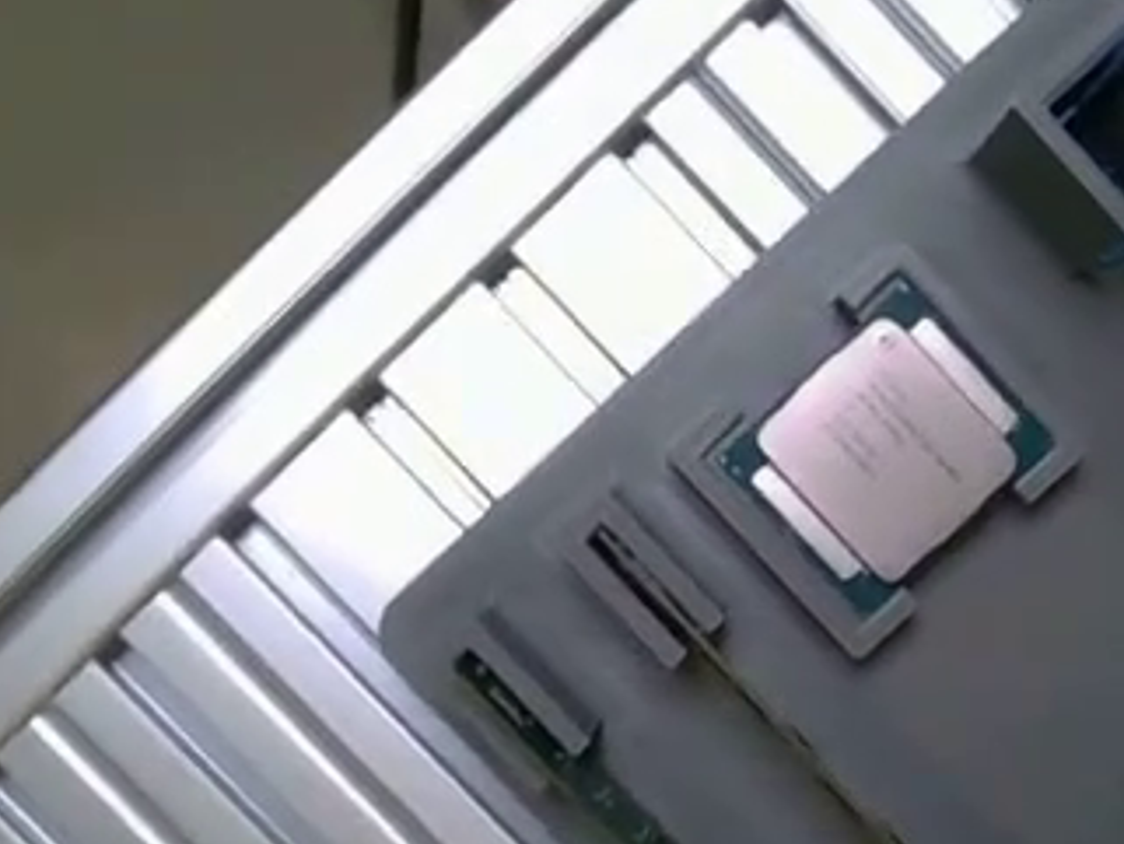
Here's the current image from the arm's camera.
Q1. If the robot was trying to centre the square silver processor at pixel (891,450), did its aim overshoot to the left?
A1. Yes

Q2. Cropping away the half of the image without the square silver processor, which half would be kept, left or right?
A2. Right

